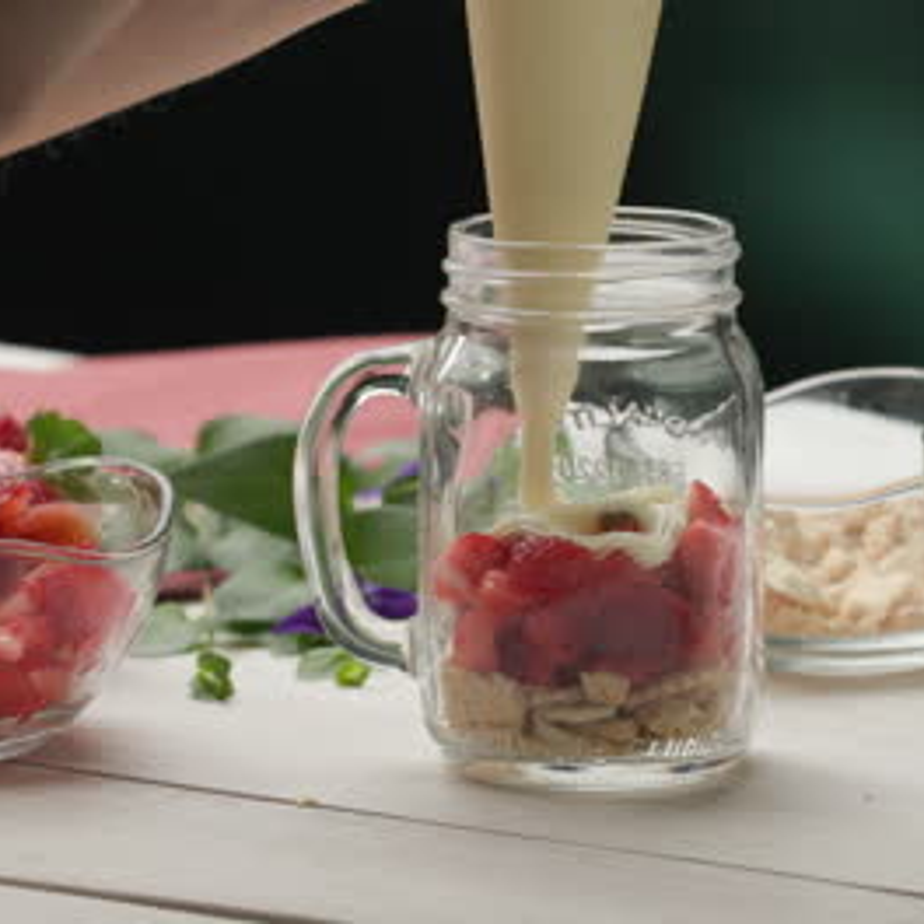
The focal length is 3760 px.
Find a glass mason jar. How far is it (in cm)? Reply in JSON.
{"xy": [572, 505], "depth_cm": 87.9}
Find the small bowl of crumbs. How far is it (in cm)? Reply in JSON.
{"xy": [859, 523], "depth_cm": 100.5}
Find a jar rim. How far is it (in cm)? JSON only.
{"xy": [607, 271], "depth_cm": 86.8}
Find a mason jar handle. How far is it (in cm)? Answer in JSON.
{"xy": [327, 498], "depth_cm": 91.3}
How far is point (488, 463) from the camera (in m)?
0.89
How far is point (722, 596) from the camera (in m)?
0.88
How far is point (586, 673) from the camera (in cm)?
85.5
